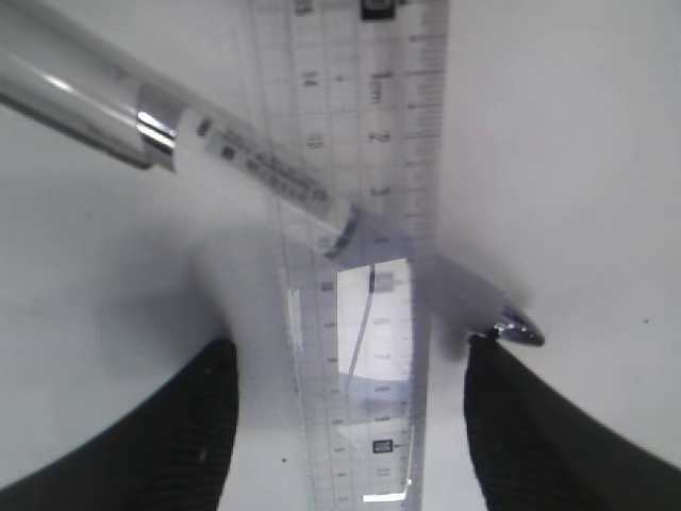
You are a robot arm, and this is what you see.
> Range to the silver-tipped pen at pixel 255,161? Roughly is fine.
Seen from the camera, the silver-tipped pen at pixel 255,161 lies at a depth of 91 mm.
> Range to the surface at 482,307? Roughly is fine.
Seen from the camera, the surface at 482,307 lies at a depth of 114 mm.
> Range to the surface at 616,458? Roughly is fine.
Seen from the camera, the surface at 616,458 lies at a depth of 73 mm.
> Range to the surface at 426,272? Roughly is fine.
Seen from the camera, the surface at 426,272 lies at a depth of 109 mm.
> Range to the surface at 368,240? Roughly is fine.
Seen from the camera, the surface at 368,240 lies at a depth of 101 mm.
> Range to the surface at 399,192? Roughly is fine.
Seen from the camera, the surface at 399,192 lies at a depth of 103 mm.
